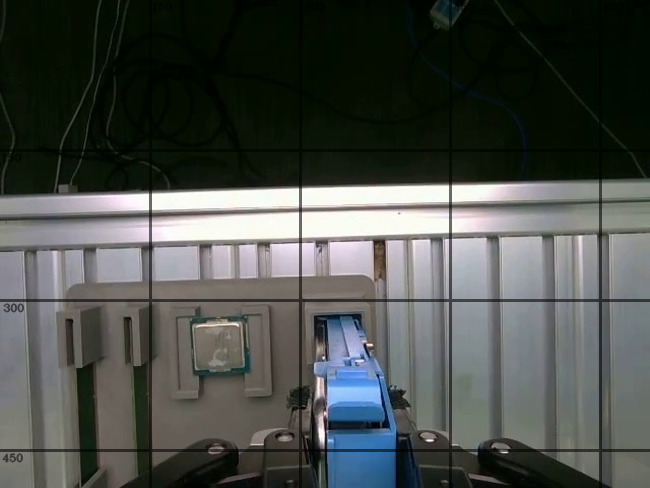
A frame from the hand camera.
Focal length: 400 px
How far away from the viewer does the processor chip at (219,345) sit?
about 25.6 cm
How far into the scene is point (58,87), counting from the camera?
about 110.0 cm
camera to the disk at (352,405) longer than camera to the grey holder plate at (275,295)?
no
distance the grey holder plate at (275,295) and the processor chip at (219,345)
about 4.7 cm
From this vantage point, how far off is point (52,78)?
about 110.0 cm
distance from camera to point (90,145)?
about 109.8 cm
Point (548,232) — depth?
about 28.0 cm
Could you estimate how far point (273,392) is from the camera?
about 26.8 cm
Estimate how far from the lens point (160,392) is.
about 26.8 cm
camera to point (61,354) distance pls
about 24.3 cm
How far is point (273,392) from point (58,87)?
about 121.7 cm
